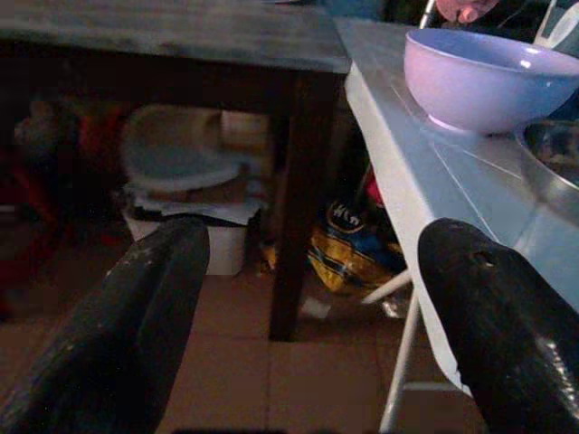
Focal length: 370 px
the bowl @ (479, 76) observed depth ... 25.9 centimeters
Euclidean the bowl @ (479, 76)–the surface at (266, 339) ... 78.6 centimeters
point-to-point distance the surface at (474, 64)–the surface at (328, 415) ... 75.6 centimeters
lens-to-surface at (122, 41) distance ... 43.7 centimeters
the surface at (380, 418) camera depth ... 79.3 centimeters
